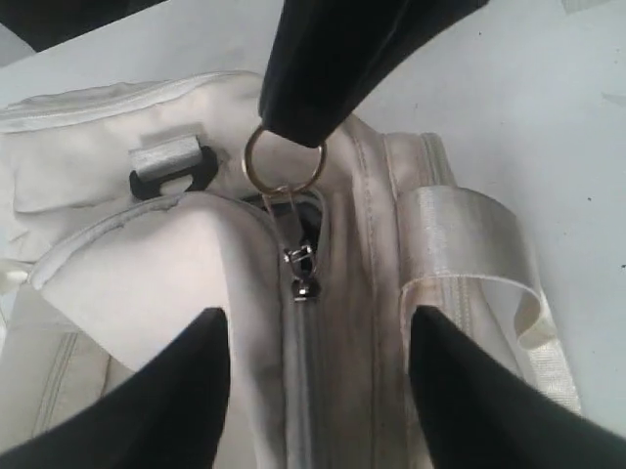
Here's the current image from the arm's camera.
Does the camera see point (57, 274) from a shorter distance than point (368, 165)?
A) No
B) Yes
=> A) No
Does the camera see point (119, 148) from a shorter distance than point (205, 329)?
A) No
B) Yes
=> A) No
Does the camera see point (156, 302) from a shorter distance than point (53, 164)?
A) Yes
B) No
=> A) Yes
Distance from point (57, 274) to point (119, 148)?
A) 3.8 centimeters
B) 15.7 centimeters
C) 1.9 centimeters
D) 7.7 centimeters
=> D) 7.7 centimeters
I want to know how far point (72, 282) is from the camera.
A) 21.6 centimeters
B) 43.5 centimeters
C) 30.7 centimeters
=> A) 21.6 centimeters
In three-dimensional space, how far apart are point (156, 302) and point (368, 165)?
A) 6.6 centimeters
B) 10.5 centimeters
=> B) 10.5 centimeters
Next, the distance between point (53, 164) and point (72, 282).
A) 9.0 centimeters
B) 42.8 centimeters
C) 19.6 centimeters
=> A) 9.0 centimeters
